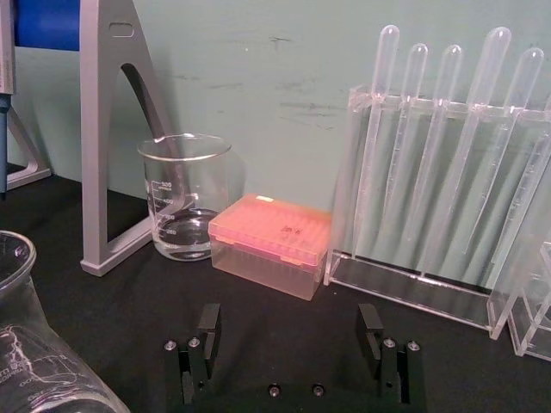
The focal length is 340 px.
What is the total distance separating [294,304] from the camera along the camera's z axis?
31.4cm

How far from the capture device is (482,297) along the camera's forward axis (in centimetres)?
32.7

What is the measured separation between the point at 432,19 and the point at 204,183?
0.797 ft

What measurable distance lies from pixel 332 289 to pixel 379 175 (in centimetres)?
12.3

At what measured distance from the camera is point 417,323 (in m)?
0.296

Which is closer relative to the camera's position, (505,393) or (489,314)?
(505,393)

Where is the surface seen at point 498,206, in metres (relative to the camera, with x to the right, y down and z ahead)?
(0.207, -0.001, 0.308)

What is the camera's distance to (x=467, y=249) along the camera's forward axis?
1.104 feet

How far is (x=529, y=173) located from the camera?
0.941 ft

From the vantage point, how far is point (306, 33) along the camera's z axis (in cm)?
31.6

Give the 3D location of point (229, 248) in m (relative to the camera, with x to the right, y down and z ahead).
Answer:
(-0.043, 0.041, 0.336)

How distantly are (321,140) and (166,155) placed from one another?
0.171 meters

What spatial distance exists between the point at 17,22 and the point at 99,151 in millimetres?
150

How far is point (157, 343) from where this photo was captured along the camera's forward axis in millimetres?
267

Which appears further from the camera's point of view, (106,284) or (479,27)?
(106,284)

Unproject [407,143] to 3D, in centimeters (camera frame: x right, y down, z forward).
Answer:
(12.6, -6.0, 31.8)

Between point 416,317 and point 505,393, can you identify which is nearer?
point 505,393

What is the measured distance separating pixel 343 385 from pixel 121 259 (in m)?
0.251

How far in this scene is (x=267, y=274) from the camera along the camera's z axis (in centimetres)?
32.9

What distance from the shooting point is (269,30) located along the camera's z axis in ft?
1.080

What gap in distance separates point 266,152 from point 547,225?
268 mm
